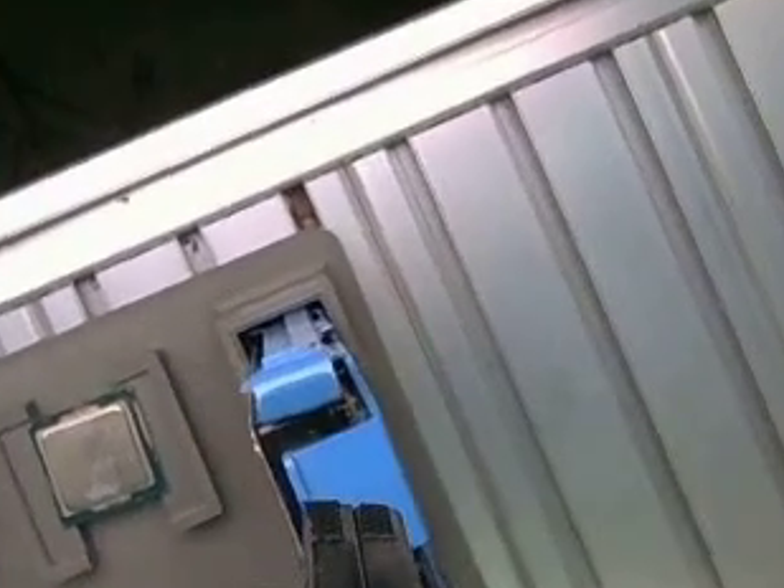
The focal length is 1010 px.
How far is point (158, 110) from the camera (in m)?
1.19
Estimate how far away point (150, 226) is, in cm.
35.4
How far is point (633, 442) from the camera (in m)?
0.35
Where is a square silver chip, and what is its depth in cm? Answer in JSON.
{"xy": [92, 447], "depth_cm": 33.0}
